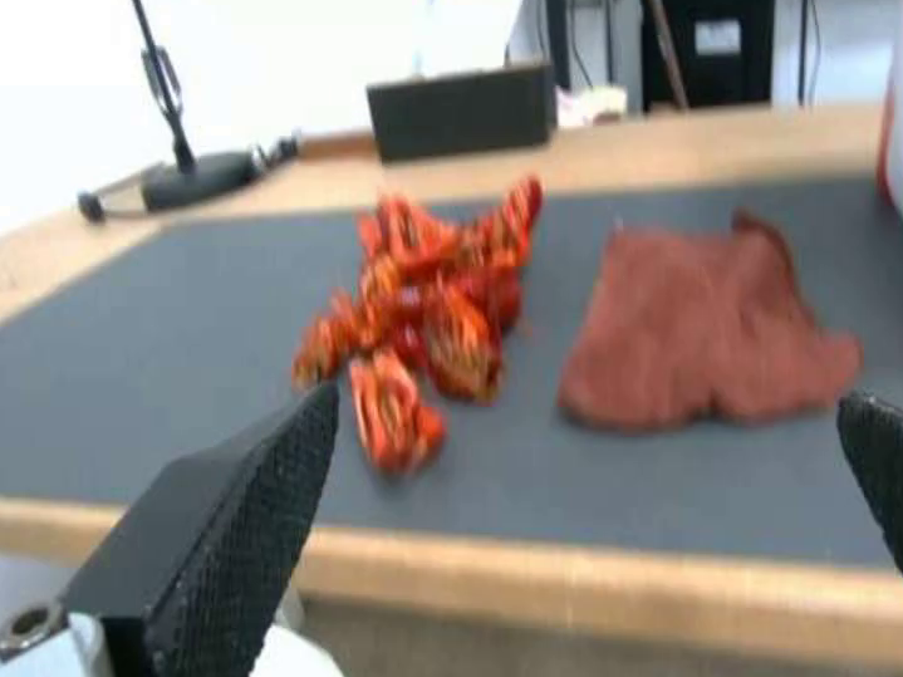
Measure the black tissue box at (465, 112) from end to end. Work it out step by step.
Real size ≈ 24.1 cm
Endpoints: (373, 126), (556, 100)
Size in pixels = √((556 − 373)² + (126 − 100)²) = 185 px
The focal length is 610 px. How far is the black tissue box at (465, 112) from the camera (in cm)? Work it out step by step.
Distance = focal length × real size ÷ size in pixels = 610 × 24.1 ÷ 185 = 79.5 cm
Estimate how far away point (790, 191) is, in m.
0.546
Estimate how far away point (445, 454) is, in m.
0.327
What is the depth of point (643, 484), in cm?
28.9
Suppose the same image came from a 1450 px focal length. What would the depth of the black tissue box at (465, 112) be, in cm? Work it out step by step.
Distance = focal length × real size ÷ size in pixels = 1450 × 24.1 ÷ 185 = 188.9 cm
